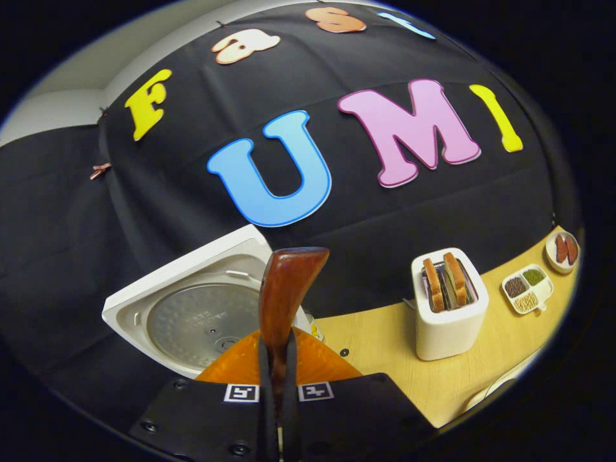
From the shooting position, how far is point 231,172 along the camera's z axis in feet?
1.720

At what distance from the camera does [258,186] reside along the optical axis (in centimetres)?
53.7

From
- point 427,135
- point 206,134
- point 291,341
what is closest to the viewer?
point 291,341

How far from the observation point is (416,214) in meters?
0.497

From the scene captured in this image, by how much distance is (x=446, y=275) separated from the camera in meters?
0.318

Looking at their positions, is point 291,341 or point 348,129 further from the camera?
point 348,129

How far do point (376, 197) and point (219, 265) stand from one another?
1.418 feet

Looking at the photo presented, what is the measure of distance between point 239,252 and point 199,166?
47.1cm

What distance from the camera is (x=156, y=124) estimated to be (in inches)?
17.72

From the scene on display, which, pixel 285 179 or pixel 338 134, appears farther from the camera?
pixel 285 179

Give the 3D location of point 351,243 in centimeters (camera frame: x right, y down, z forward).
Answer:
(12.2, 3.8, 55.3)

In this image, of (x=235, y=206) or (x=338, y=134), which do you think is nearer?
(x=338, y=134)

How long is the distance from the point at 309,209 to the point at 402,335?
1.443 ft

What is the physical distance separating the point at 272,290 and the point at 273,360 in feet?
0.168

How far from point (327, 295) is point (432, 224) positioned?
15.70 inches

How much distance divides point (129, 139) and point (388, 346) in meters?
1.060

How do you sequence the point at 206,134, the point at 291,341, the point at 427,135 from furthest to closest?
the point at 206,134 > the point at 427,135 > the point at 291,341

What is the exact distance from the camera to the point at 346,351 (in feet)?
1.369

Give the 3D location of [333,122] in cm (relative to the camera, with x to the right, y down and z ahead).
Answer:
(7.9, -31.5, 45.8)

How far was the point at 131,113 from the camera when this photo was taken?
0.408 metres

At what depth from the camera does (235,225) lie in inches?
22.64

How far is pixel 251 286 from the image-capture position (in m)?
0.220

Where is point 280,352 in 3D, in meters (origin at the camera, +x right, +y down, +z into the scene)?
(-0.013, 0.083, 0.102)
